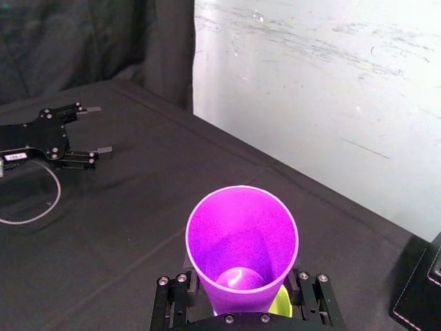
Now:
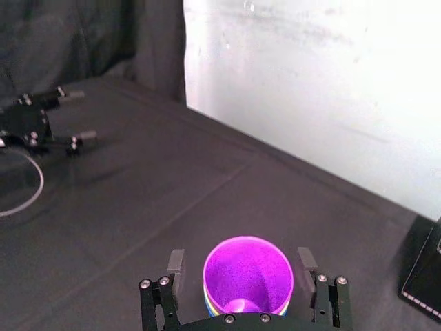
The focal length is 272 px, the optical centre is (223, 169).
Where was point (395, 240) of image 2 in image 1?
[389, 259]
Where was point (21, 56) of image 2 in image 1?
[35, 60]
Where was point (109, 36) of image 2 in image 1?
[121, 41]
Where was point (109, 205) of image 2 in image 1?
[120, 214]
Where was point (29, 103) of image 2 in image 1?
[50, 117]
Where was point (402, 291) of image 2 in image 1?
[393, 311]
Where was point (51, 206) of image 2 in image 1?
[65, 213]
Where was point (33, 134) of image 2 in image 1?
[54, 149]
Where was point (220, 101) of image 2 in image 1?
[226, 106]
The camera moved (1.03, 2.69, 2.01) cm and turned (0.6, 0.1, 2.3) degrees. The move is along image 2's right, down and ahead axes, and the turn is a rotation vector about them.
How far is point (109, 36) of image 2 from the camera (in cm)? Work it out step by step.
Match in image 1: (121, 41)
Lens distortion: small
Without the rotation = (121, 41) rotated by (-0.6, -0.1, -2.3) degrees = (116, 49)
Shift in y = 49 − 36 = 13 px
Pixels from centre = 49 − 169 = -120 px
Depth = (focal length × move down − pixels from centre × move ahead) / shift = (272 × 2.69 − (-120) × 2.01) / 13 = (731.68 − (-241.2)) / 13 = 972.88 / 13 = 74.8 cm
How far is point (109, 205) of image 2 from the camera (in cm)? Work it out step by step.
Match in image 1: (120, 214)
Lens distortion: small
Without the rotation = (120, 214) rotated by (-0.6, -0.1, -2.3) degrees = (121, 221)
Shift in y = 221 − 205 = 16 px
Pixels from centre = 221 − 169 = 52 px
Depth = (focal length × move down − pixels from centre × move ahead) / shift = (272 × 2.69 − 52 × 2.01) / 16 = (731.68 − 104.52) / 16 = 627.16 / 16 = 39.2 cm
